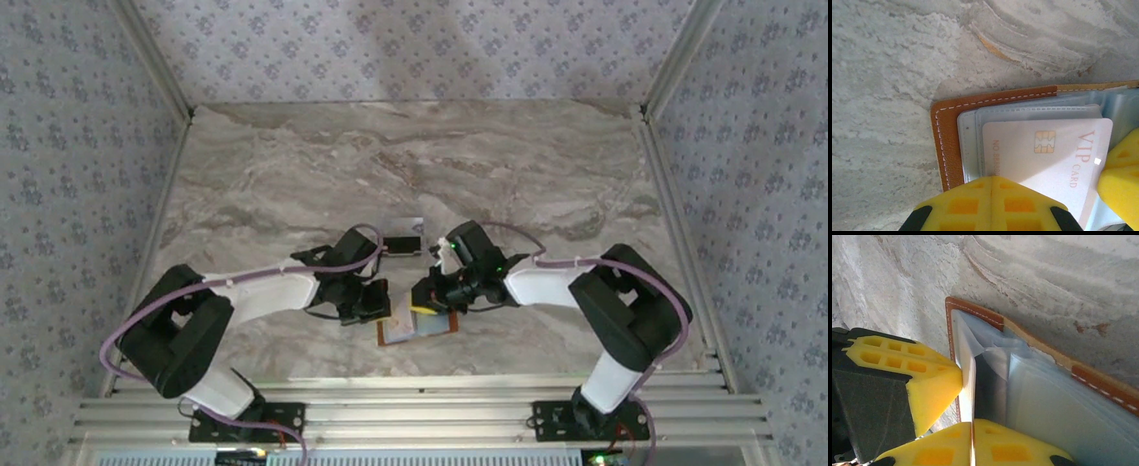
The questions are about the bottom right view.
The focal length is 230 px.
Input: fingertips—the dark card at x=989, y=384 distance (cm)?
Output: 2.0cm
